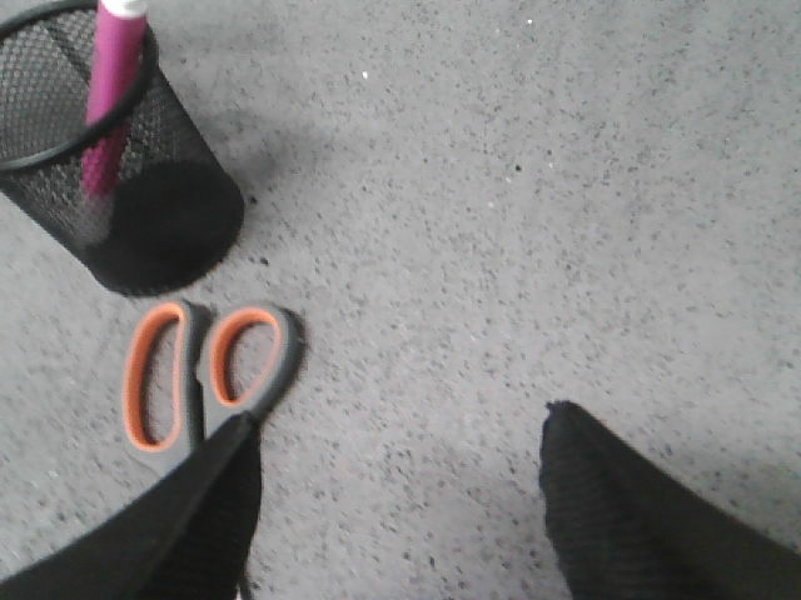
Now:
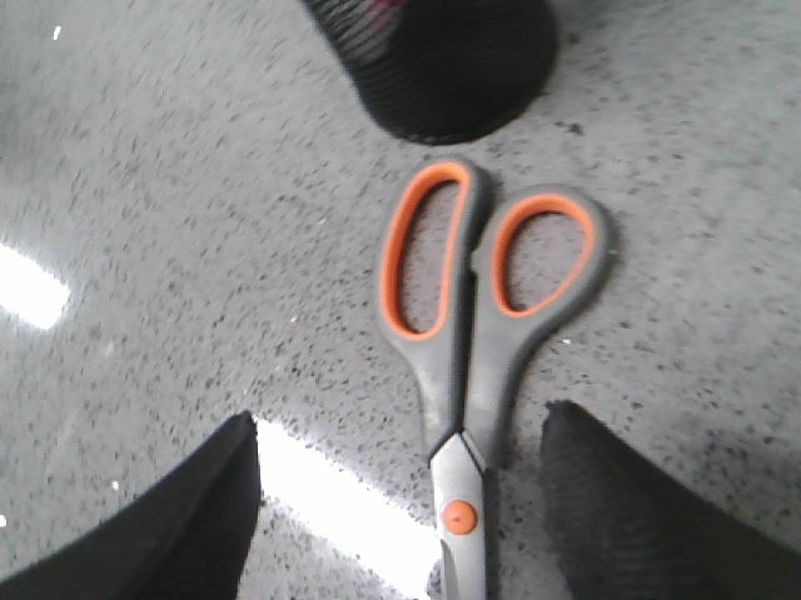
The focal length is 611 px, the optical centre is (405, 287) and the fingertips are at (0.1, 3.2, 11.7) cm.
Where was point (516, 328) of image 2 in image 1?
[235, 415]
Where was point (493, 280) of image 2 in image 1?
[214, 383]
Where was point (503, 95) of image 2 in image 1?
[206, 248]
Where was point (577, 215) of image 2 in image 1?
[271, 321]
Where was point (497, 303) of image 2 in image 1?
[219, 400]
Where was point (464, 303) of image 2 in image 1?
[195, 409]
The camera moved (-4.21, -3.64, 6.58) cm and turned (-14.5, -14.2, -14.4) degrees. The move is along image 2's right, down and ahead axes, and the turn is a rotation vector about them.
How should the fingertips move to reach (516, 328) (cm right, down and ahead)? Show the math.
Same point in image 1: (235, 415)
Lens distortion: small
Corrected for the turn = (235, 415) rotated by (14.5, 14.2, 14.4) degrees = (385, 232)
Disparity in x = 385 - 516 = -131 px
Pixels from centre = 385 - 405 = -20 px
Depth = (focal length * move right - pixels from centre * move ahead) / disparity = (611 * (-4.21) - (-20) * 6.58) / (-131) = (-2572.31 - (-131.6)) / (-131) = -2440.71 / (-131) = 18.6 cm
Right of the camera = (x - centre x) * depth / focal length = (516 - 405) * 18.6 / 611 = 3.4 cm
Down from the camera = (y - centre y) * depth / focal length = (328 - 287) * 18.6 / 611 = 1.2 cm
From the fingertips = (right, down, depth) - fingertips = (3.4, 1.2, 18.6) - (0.1, 3.2, 11.7) = (3.3, -2.0, 6.9) cm
Between the fingers? no
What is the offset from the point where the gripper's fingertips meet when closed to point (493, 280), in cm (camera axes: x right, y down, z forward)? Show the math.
Same point in image 1: (214, 383)
Lens distortion: small
Corrected for the turn = (214, 383) rotated by (14.5, 14.2, 14.4) degrees = (373, 198)
Disparity in x = 373 - 493 = -120 px
Pixels from centre = 373 - 405 = -32 px
Depth = (focal length * move right - pixels from centre * move ahead) / disparity = (611 * (-4.21) - (-32) * 6.58) / (-120) = (-2572.31 - (-210.56)) / (-120) = -2361.75 / (-120) = 19.7 cm
Right of the camera = (x - centre x) * depth / focal length = (493 - 405) * 19.7 / 611 = 2.8 cm
Down from the camera = (y - centre y) * depth / focal length = (280 - 287) * 19.7 / 611 = -0.2 cm
From the fingertips = (right, down, depth) - fingertips = (2.8, -0.2, 19.7) - (0.1, 3.2, 11.7) = (2.7, -3.4, 8.0) cm
Between the fingers? no
